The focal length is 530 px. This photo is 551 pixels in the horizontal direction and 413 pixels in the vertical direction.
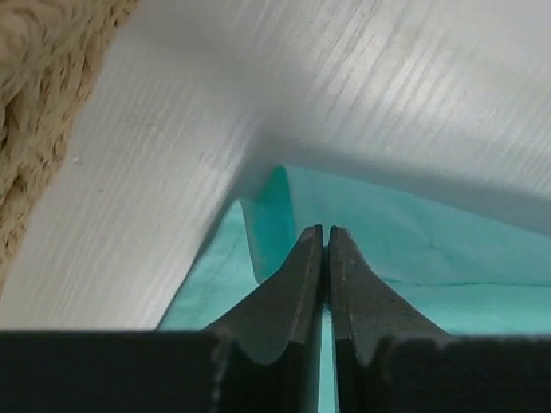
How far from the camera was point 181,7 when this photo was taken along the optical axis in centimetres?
16.9

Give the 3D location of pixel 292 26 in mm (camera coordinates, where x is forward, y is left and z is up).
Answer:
(173, -6, 60)

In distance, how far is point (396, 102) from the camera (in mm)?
187

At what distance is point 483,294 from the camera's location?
0.235 metres

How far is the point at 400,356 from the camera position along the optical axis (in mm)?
32

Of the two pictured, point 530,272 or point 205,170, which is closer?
point 205,170

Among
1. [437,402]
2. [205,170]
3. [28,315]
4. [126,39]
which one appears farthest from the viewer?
[28,315]

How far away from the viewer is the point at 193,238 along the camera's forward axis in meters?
0.213

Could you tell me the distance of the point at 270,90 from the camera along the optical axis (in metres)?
0.184

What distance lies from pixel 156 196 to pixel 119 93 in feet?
0.135

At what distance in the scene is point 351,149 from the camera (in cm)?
19.6

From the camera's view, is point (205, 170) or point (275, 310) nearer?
point (275, 310)

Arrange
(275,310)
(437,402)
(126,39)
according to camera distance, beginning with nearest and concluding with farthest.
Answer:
(437,402) → (275,310) → (126,39)

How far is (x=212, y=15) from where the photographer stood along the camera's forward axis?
0.558 feet

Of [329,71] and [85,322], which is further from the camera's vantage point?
[85,322]

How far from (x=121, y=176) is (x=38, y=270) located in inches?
2.16

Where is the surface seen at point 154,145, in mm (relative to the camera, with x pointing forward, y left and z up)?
(193, 43, 22)

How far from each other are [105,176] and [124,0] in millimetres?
69

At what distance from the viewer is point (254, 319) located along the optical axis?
0.273 ft

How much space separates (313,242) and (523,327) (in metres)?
0.171

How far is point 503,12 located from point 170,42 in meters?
0.114

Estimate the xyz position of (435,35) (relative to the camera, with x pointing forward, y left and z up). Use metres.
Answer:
(0.175, -0.055, 0.059)
